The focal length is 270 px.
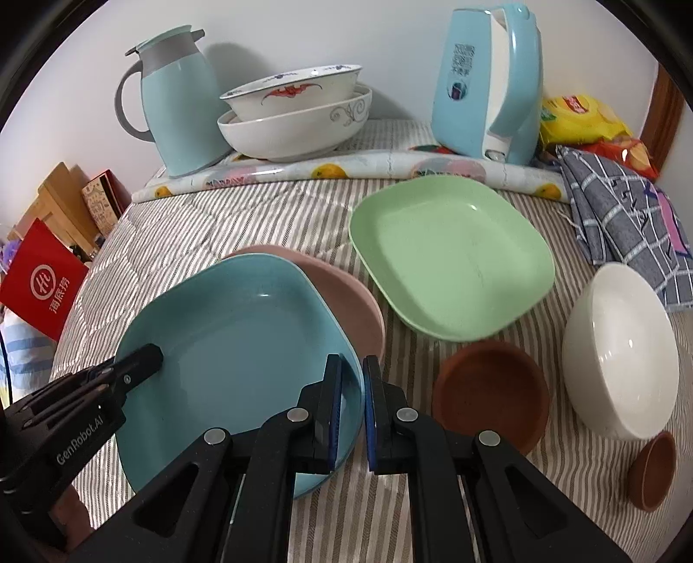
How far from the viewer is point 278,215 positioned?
245 millimetres

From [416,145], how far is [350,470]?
1.153 ft

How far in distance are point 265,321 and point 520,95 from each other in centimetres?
27.2

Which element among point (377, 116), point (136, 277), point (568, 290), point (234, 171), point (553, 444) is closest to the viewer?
point (553, 444)

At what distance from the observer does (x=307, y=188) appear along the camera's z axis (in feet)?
0.865

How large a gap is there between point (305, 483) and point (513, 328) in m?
0.166

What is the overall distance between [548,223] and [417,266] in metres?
0.167

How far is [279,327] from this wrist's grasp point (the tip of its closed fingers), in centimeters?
5.3

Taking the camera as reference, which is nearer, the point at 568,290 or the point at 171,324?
the point at 171,324

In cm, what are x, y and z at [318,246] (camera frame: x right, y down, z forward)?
(-2.9, -4.2, 21.9)

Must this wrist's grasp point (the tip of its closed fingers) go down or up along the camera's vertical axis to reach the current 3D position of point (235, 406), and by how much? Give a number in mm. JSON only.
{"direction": "down", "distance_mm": 28}

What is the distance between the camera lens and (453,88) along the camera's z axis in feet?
0.706

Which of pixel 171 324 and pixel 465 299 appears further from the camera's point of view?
pixel 465 299

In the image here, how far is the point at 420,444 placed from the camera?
6.2 cm

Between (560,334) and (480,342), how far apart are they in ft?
0.299

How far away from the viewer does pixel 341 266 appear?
20.6cm

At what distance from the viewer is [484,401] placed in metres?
0.132

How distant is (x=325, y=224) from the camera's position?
0.232 m

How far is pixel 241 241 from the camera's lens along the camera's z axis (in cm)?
23.2

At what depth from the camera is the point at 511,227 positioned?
0.626 feet

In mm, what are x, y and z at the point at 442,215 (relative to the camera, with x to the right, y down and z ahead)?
(81, -72, 223)

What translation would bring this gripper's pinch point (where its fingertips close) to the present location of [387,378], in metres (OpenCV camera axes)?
(0.021, 0.015, 0.030)

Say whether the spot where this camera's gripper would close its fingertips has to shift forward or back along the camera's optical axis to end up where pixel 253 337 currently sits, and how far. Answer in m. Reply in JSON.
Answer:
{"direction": "forward", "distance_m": 0.024}

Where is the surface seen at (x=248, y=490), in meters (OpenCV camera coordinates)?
(-0.024, 0.044, 0.045)

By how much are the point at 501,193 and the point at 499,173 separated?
26mm

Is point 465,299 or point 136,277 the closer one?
point 465,299

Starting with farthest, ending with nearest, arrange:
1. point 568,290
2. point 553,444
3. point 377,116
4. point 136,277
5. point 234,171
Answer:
point 377,116 → point 234,171 → point 136,277 → point 568,290 → point 553,444
